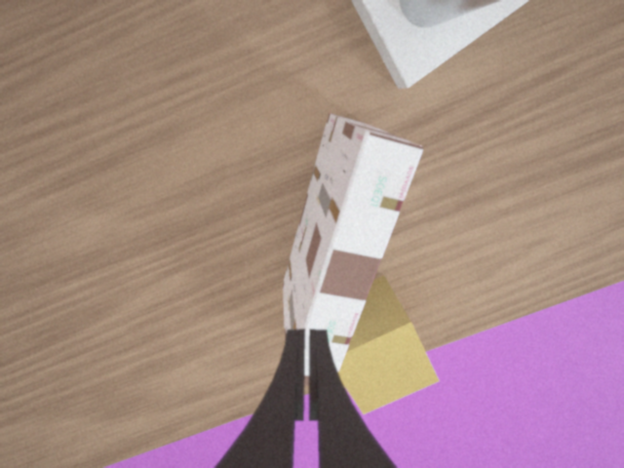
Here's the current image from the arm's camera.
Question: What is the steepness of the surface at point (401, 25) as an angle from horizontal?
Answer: 0 deg

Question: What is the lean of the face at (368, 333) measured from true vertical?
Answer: 0 deg

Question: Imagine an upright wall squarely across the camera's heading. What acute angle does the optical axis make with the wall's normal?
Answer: 66 deg

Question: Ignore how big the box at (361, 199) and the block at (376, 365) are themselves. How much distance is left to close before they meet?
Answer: 1.2cm

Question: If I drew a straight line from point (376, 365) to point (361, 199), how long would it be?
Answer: 9.9cm

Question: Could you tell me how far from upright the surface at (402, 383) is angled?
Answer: 90 deg

